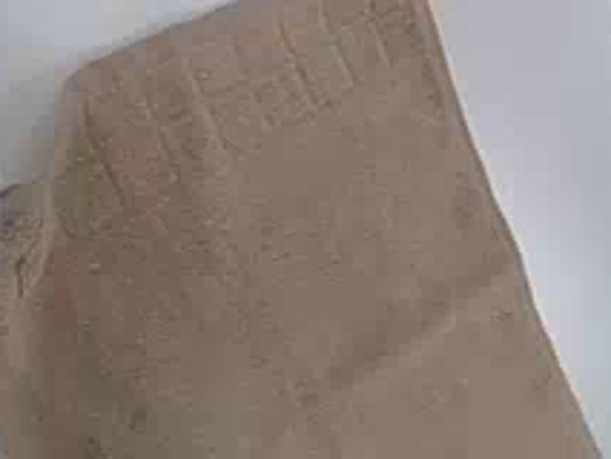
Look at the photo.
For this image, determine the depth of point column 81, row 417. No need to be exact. approximately 31 centimetres
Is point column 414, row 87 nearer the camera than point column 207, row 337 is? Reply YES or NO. NO
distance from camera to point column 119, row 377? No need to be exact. approximately 31 centimetres
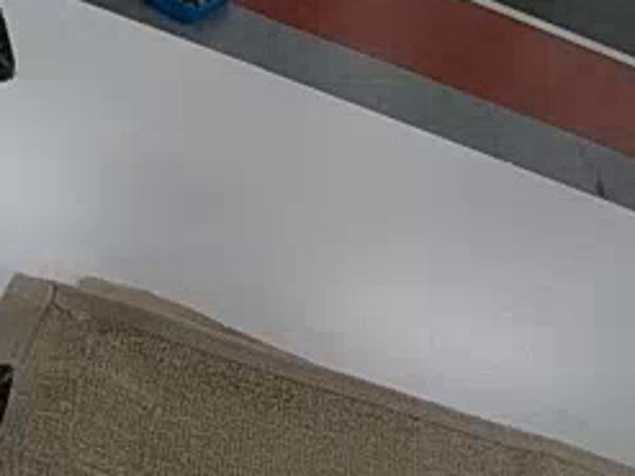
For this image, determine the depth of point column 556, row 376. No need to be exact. approximately 31 centimetres
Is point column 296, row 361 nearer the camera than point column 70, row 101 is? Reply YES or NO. YES
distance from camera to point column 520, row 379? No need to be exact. approximately 30 centimetres
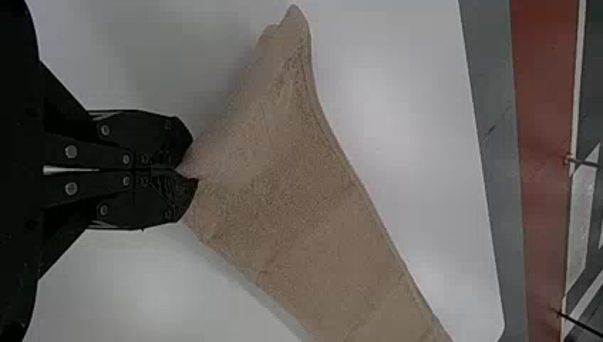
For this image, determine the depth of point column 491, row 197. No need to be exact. approximately 228 centimetres
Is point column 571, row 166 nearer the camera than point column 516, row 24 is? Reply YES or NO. NO
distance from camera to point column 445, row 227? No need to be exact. approximately 51 centimetres
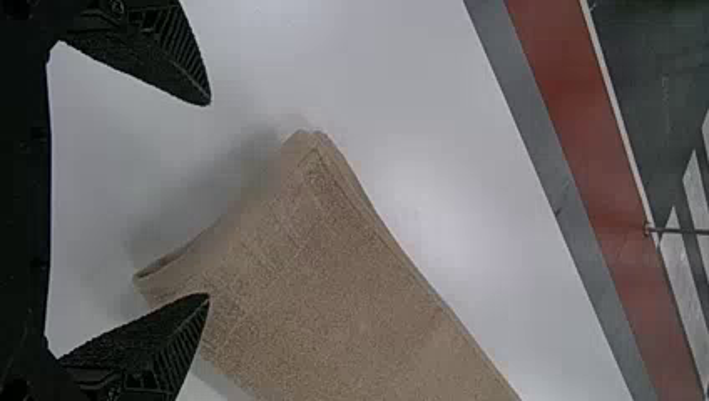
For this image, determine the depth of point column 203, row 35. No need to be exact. approximately 25 centimetres
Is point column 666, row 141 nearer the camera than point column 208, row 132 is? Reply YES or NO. NO
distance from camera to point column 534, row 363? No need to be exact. approximately 48 centimetres
